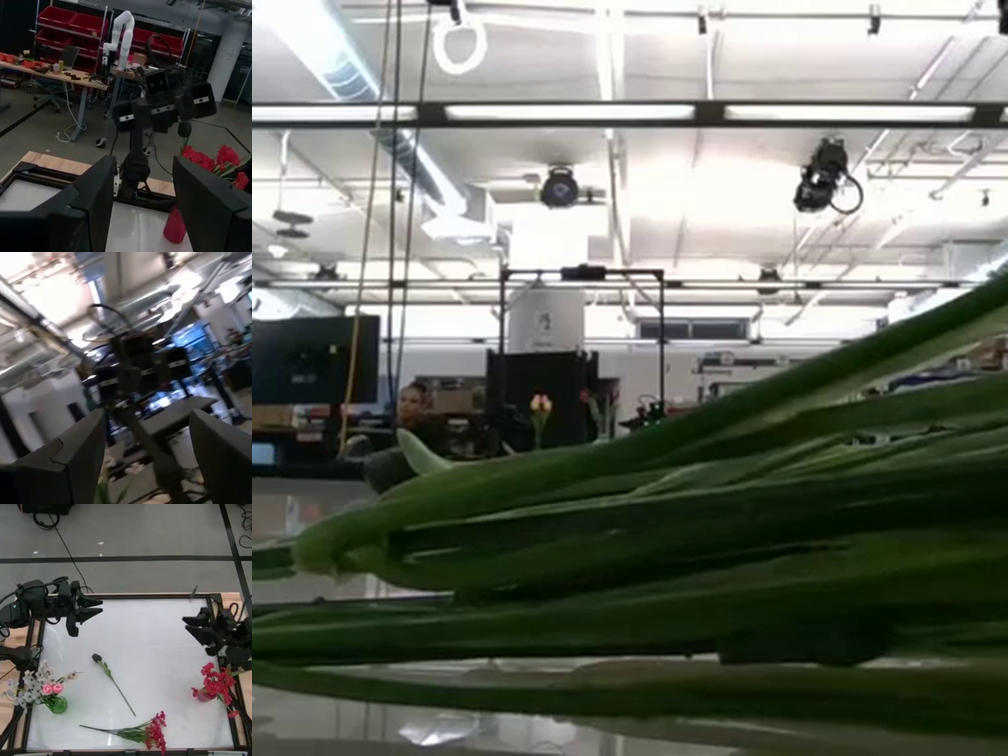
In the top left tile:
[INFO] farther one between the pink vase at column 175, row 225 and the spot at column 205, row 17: the spot at column 205, row 17
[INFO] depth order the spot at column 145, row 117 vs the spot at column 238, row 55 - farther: the spot at column 238, row 55
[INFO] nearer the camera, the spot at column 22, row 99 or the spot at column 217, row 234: the spot at column 217, row 234
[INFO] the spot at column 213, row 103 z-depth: 0.43 metres
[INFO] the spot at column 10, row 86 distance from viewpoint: 4.51 metres
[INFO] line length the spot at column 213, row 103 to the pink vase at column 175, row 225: 0.37 metres
